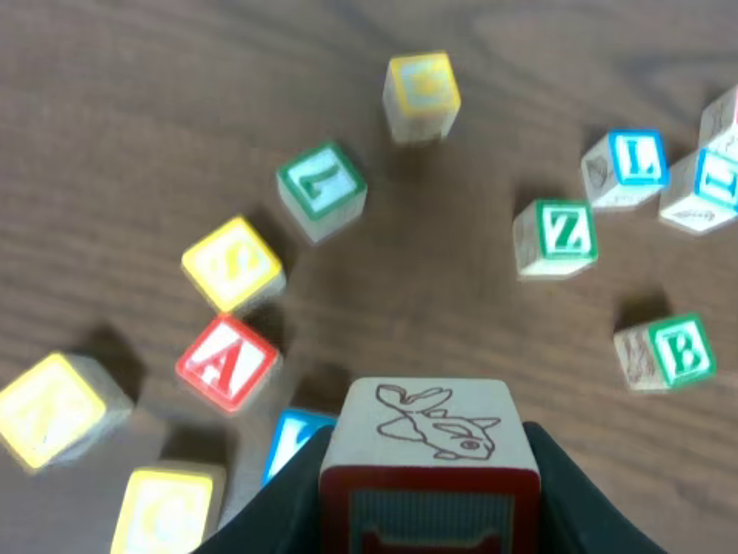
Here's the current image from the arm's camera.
From the camera's viewpoint, the closer of point [386, 168] and point [320, 173] is point [320, 173].
The camera's distance to point [319, 70] comes out to 10.7 inches.
Of point [437, 37] and point [200, 225], the one farther from the camera is point [437, 37].
From the lens, point [26, 165] is about 9.6 inches away.
Point [546, 108] and point [26, 165] are 10.4 inches apart.
The actual distance between point [320, 173] and point [319, 70] is close to 3.1 inches.
